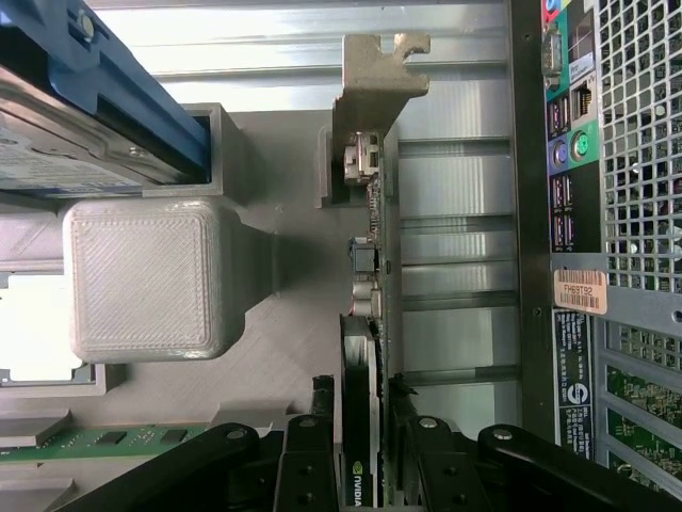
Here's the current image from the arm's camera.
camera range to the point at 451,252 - 219 mm
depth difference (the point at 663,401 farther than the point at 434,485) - 83 mm
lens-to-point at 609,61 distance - 156 mm
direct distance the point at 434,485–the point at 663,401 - 137 mm
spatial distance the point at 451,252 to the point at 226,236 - 164 mm
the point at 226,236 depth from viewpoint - 75 mm
